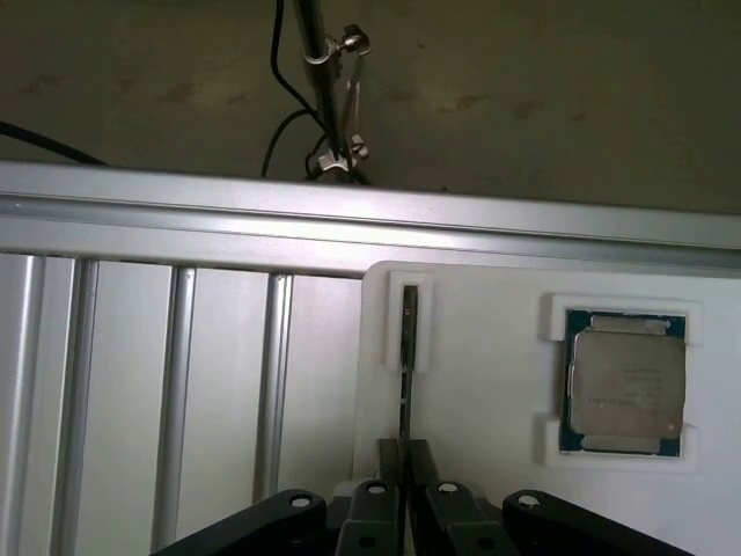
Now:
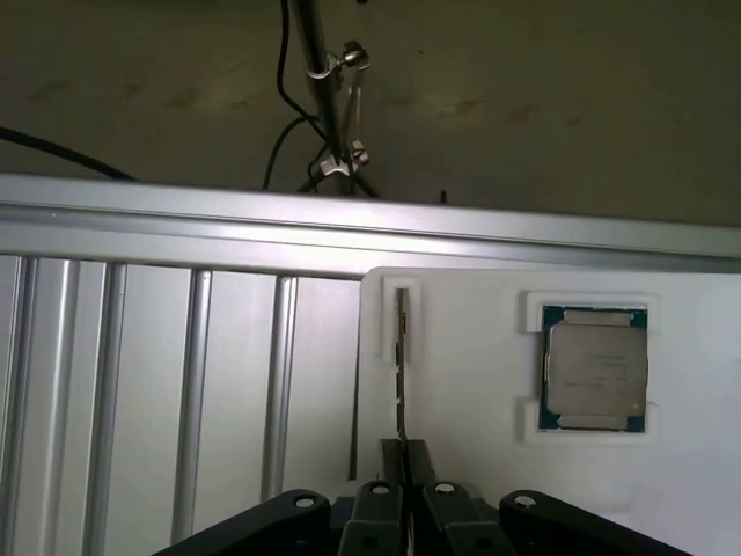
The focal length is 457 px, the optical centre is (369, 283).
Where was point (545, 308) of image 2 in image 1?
[569, 313]
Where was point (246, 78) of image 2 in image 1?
[242, 71]
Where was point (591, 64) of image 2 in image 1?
[594, 60]
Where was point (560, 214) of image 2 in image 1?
[585, 207]
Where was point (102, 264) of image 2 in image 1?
[71, 261]
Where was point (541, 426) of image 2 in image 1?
[562, 448]
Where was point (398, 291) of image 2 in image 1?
[406, 289]
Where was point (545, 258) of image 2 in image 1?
[568, 256]
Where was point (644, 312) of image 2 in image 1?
[682, 319]
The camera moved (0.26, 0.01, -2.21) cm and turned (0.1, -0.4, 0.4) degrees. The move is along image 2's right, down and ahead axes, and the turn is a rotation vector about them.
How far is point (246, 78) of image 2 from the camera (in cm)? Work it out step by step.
Same point in image 1: (242, 71)
Lens distortion: small
Corrected for the turn = (242, 71) rotated by (-0.1, 0.4, -0.4) degrees = (244, 73)
Parallax in y = 73 − 78 = -5 px, too small to triangulate
Depth ≈ 109.5 cm
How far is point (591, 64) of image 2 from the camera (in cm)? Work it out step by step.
Same point in image 1: (594, 60)
Lens distortion: small
Corrected for the turn = (594, 60) rotated by (-0.1, 0.4, -0.4) degrees = (596, 59)
Parallax in x = 596 − 591 = 5 px, too small to triangulate
Depth ≈ 112.4 cm
